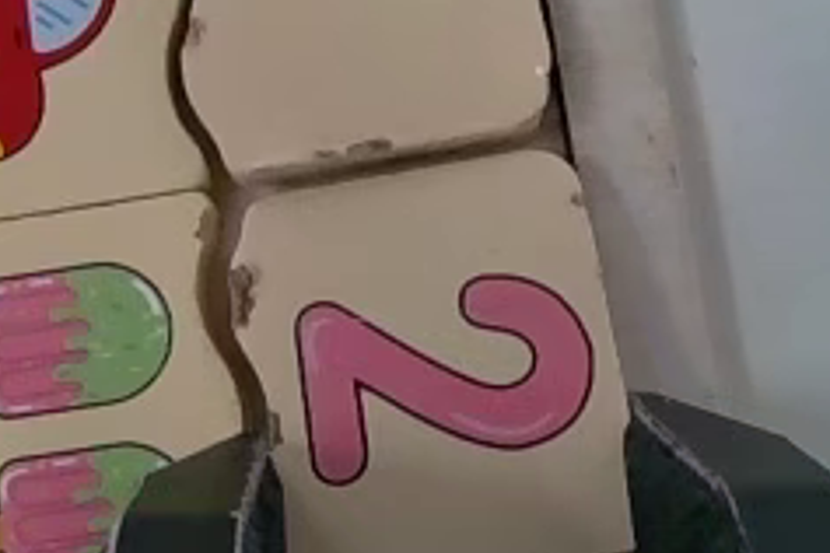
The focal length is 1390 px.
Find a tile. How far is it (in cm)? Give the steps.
Pixel: (425, 334)
Edges: (279, 425), (613, 361)
Span in pixels = sqrt((613 - 279)**2 + (425 - 361)**2) = 340 px
Physical span ~ 2.6 cm
Distance = focal length * physical span / span in pixels = 1390 * 2.6 / 340 = 10.6 cm
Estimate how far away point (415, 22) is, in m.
0.110
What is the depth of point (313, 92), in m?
0.111
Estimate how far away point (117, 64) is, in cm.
11.3
